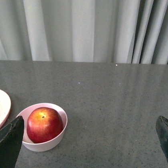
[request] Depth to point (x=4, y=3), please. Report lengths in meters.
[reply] 0.621 meters
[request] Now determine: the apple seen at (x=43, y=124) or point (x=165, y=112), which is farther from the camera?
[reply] point (x=165, y=112)
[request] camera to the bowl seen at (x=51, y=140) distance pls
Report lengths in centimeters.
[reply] 33.1 centimeters
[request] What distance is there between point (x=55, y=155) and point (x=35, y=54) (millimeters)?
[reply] 520 millimeters
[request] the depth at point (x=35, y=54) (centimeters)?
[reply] 73.6 centimeters
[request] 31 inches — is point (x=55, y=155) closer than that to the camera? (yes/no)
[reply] yes
